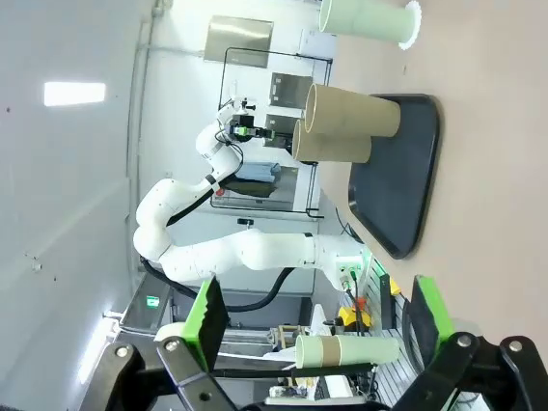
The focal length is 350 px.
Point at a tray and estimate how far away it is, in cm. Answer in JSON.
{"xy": [396, 190], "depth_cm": 58.9}
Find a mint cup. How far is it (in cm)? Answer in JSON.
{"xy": [368, 14], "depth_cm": 53.2}
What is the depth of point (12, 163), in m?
1.685
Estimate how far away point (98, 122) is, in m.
2.943
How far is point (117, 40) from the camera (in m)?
2.958
